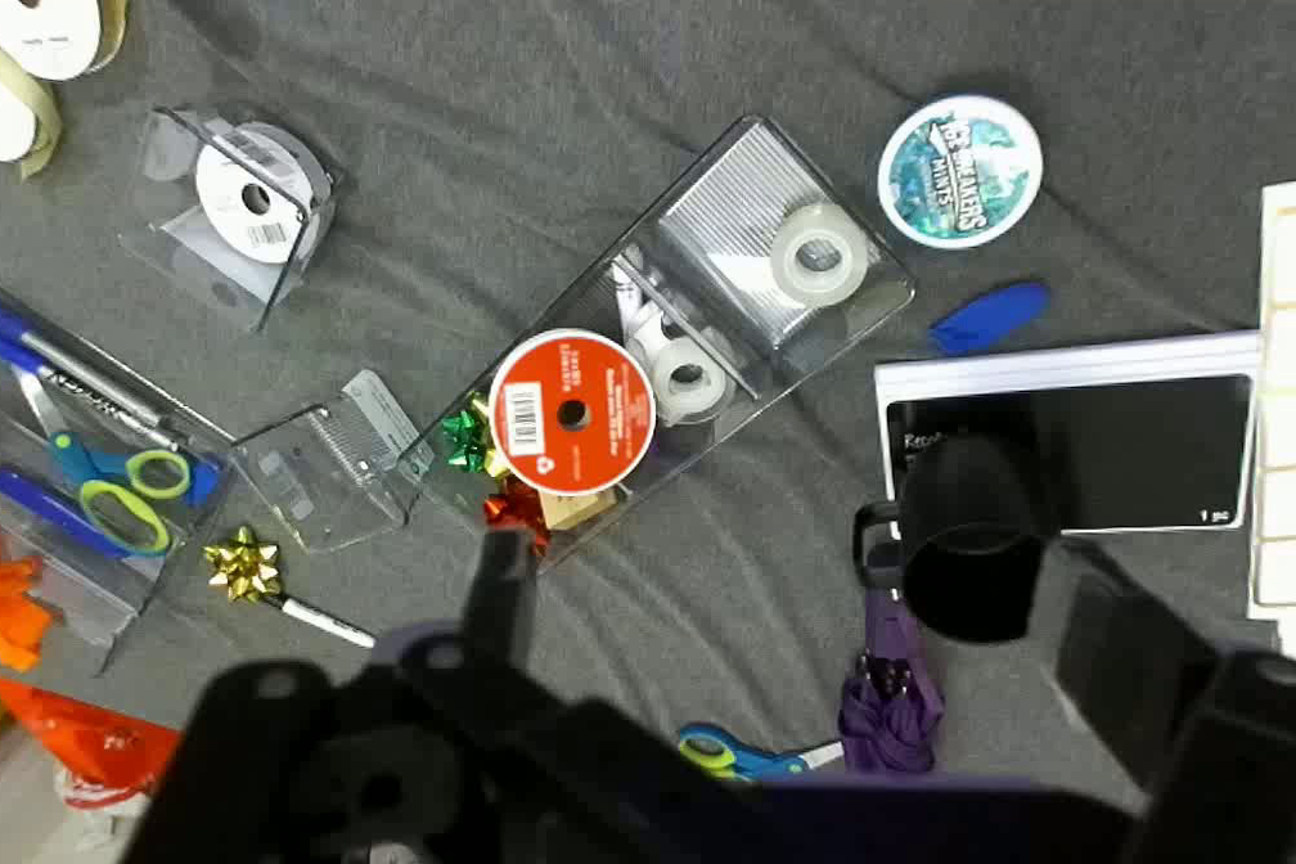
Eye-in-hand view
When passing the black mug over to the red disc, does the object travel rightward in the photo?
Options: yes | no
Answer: no
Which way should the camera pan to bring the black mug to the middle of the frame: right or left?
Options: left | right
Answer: right
